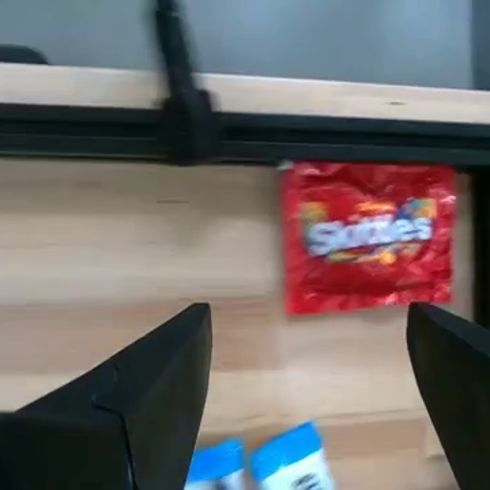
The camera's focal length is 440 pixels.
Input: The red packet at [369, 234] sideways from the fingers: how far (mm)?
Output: right 35 mm
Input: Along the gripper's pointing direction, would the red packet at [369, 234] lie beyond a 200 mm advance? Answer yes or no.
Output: no
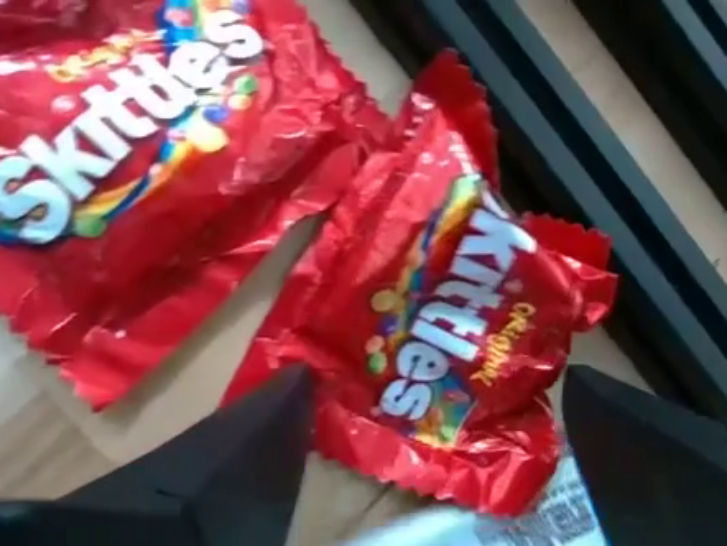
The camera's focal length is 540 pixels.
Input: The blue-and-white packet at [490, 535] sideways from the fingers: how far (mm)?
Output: right 10 mm
